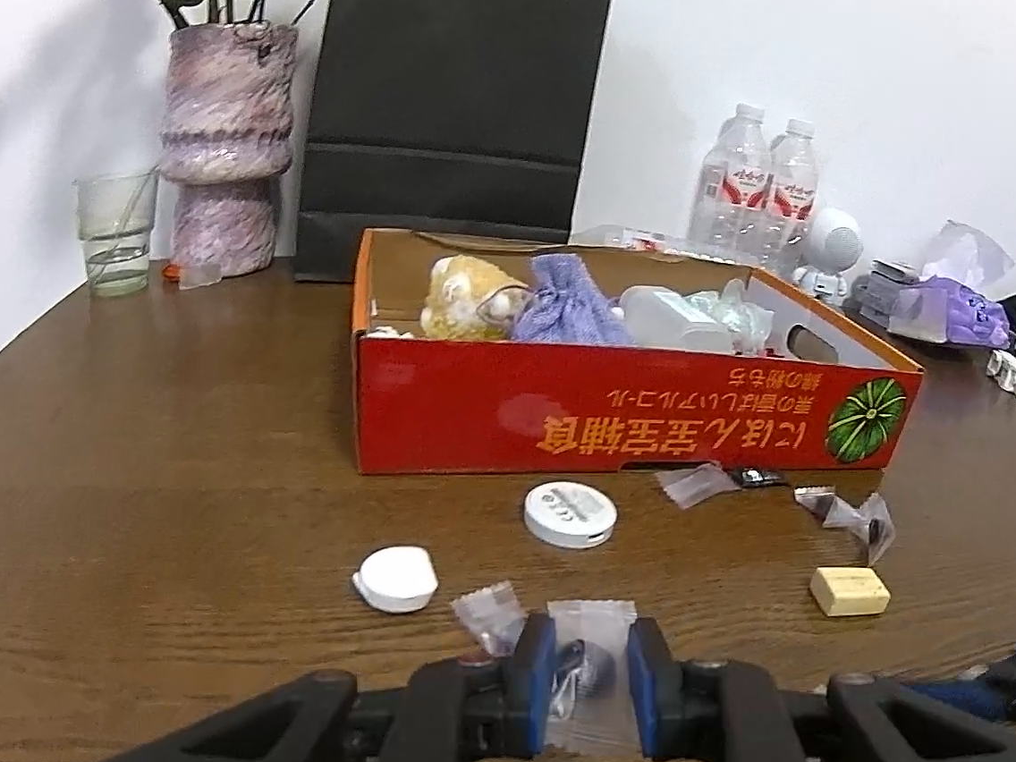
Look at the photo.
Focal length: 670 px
If a tracker's offset is estimated x minus true x (rightward positive), and it put the estimate on the round white disc seen at <571, 512> when the truth was the yellow block seen at <850, 592>, is the offset negative or positive?
A) negative
B) positive
Answer: A
Which is nearer the left edge of the frame, the yellow block seen at <850, 592> or the round white disc seen at <571, 512>?
A) the yellow block
B) the round white disc
Answer: B
